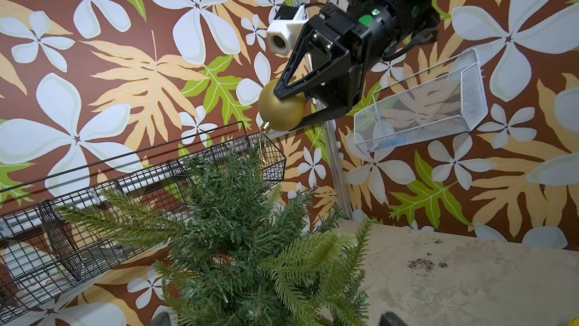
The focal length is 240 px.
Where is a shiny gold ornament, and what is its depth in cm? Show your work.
Location: (283, 113)
Opposite edges: (259, 95), (301, 119)
Apparent size = √((301 − 259)² + (119 − 95)²) = 48 px
Physical size ≈ 5.3 cm
Depth = focal length × physical size ÷ apparent size = 240 × 5.3 ÷ 48 = 26.5 cm
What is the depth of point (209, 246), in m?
0.261
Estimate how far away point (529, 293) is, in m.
0.429
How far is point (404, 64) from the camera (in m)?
0.644
